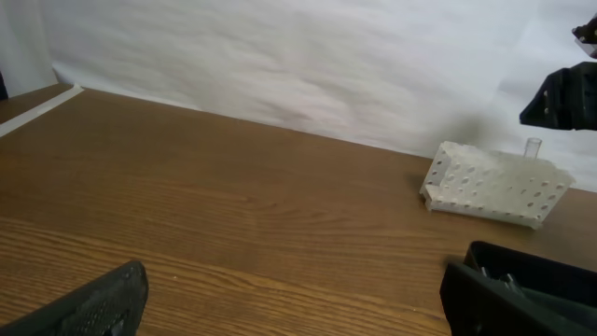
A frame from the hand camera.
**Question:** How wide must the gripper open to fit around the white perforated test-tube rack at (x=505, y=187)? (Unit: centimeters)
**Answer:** I'd estimate 10.1 centimeters.

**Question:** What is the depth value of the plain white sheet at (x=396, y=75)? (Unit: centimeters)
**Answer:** It's about 56.2 centimeters away.

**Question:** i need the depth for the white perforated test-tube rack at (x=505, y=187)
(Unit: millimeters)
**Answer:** Approximately 438 millimeters.

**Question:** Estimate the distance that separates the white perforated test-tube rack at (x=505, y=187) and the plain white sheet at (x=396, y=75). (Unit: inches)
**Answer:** About 10.4 inches, straight-line.

